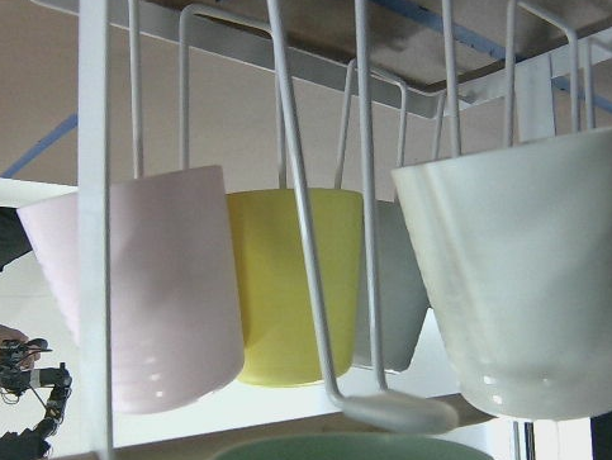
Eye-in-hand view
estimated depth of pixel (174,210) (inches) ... 7.8
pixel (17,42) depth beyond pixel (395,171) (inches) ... 3.6
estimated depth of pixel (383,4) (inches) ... 10.0
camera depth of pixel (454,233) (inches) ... 6.6
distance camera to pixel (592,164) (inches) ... 6.2
